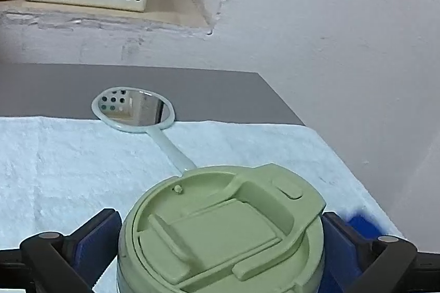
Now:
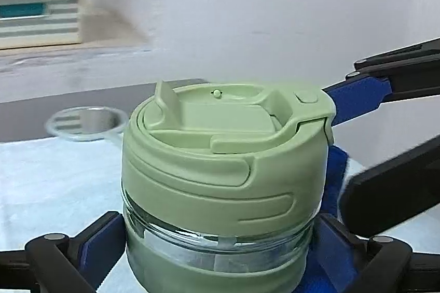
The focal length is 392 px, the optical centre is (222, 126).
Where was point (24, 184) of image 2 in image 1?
[59, 174]
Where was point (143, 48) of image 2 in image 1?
[206, 31]
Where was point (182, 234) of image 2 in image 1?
out of view
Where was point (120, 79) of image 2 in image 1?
[175, 57]
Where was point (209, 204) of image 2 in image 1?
out of view
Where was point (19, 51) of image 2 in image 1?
[78, 10]
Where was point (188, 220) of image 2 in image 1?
out of view
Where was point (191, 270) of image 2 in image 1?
out of view
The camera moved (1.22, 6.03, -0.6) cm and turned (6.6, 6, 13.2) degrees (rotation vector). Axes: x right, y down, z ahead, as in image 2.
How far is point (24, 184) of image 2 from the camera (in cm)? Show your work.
In image 1: (59, 174)
Lens distortion: too large to triangulate
Estimated depth ≈ 29.0 cm
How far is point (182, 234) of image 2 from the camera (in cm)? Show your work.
In image 1: out of view, so can't triangulate
Estimated depth ≈ 11.3 cm
